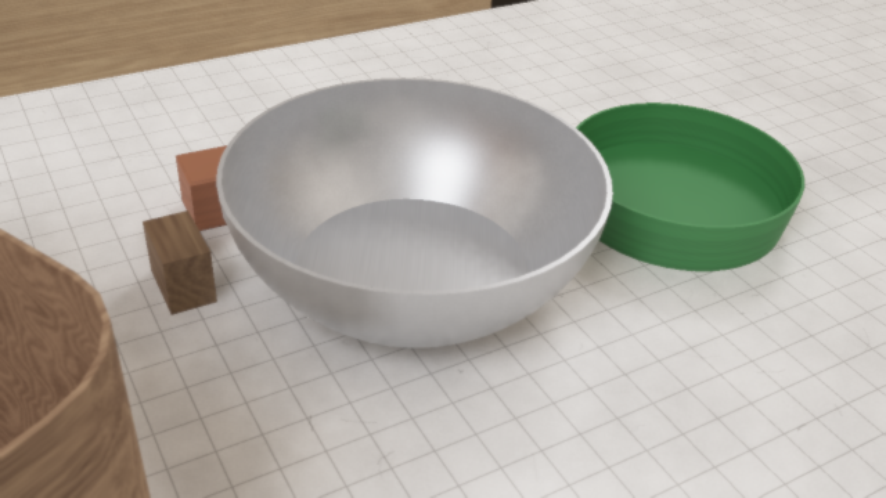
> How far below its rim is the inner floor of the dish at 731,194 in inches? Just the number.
1
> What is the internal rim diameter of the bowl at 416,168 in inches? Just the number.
6
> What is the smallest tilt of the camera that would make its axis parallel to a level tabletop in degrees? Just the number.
37
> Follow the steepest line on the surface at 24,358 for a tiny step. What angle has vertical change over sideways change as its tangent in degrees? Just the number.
90
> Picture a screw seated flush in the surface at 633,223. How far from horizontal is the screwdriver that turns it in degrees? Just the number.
6
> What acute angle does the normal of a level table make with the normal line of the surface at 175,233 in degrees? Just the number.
0
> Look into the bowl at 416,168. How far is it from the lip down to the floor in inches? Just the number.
2
